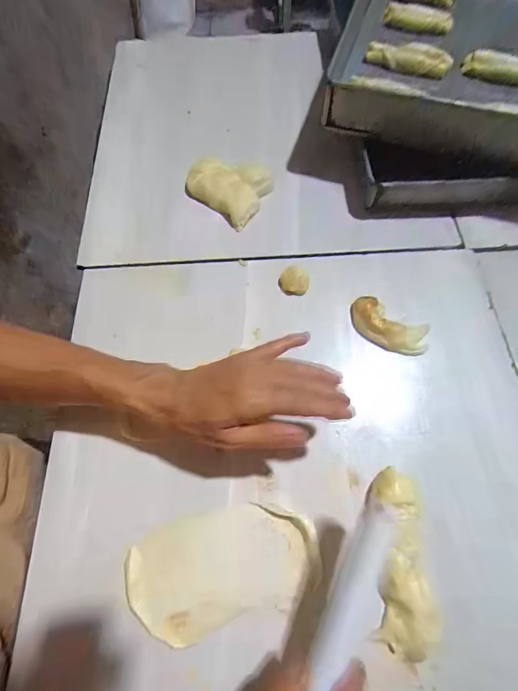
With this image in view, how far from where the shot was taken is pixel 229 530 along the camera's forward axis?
300 millimetres

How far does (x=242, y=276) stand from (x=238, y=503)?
10.03 inches

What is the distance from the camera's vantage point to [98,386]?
0.272 metres

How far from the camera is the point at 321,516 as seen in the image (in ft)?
0.986

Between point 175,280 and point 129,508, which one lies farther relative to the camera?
point 175,280

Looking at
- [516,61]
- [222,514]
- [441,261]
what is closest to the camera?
[222,514]

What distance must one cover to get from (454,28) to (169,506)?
2.502 ft

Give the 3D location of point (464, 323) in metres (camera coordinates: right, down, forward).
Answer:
(0.247, -0.026, 0.392)

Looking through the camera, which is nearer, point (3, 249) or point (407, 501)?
point (407, 501)

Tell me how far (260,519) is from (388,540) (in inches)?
4.47

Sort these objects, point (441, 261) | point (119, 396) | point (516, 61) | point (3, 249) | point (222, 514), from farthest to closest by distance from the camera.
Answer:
point (516, 61) → point (441, 261) → point (3, 249) → point (222, 514) → point (119, 396)

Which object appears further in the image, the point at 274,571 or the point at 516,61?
the point at 516,61

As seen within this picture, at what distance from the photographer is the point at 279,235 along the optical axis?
503 millimetres

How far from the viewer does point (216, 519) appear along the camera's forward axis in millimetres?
305

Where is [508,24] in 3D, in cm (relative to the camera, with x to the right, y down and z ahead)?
(36.5, -47.1, 47.7)

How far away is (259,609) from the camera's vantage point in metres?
0.273

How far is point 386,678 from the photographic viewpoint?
0.260 meters

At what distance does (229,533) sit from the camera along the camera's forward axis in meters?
0.299

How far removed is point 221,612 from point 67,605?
0.443ft

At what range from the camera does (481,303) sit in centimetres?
39.3

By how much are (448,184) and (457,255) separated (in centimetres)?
8.8

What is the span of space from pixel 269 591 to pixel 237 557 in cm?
3.7

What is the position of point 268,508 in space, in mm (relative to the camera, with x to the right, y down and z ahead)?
(9, 153, 305)
